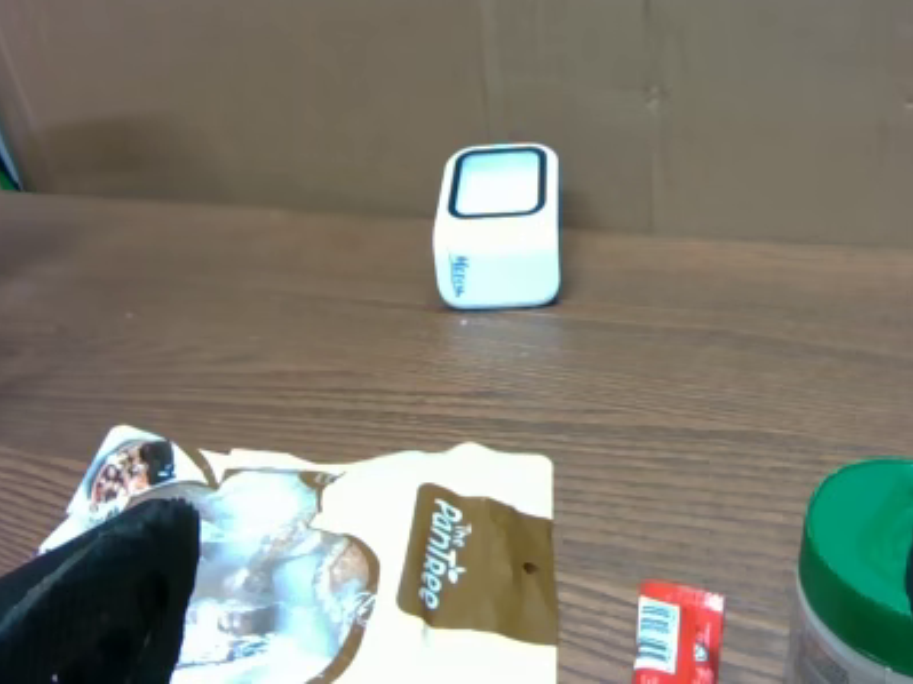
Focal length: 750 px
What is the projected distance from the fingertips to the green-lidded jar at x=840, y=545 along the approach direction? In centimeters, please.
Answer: Roughly 8.3 cm
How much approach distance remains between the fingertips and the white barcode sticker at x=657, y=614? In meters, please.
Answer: Roughly 0.136 m
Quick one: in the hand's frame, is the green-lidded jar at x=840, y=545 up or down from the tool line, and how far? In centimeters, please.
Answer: Down: 8.3 cm
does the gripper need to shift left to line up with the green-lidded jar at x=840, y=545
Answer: No
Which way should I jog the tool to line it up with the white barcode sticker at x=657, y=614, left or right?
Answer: Right
